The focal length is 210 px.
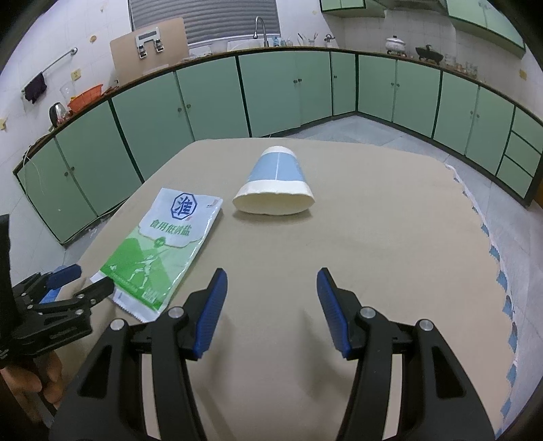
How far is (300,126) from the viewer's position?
171.8cm

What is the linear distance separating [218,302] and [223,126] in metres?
1.463

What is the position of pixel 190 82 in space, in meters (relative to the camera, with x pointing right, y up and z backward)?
(-0.521, 0.878, -1.016)

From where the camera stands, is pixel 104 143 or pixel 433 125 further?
pixel 433 125

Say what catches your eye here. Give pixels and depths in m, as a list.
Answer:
- paper cup [275, 183]: 0.207 m

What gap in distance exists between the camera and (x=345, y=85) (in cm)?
168.2

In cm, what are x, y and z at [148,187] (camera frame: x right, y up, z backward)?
(-22.1, 6.1, -31.7)

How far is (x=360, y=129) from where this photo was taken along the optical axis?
1.661 m

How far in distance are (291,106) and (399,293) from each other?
170.7 centimetres

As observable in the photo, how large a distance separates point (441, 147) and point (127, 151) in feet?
8.151

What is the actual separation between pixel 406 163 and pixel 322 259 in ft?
0.770

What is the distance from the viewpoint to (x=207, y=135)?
1311mm

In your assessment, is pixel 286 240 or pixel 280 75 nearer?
pixel 286 240

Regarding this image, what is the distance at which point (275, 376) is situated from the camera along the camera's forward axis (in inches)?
4.50

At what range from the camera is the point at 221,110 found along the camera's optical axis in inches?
49.40

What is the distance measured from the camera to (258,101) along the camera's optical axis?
1.351m

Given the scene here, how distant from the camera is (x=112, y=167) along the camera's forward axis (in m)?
1.011

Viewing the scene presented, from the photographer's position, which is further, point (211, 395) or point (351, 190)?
point (351, 190)
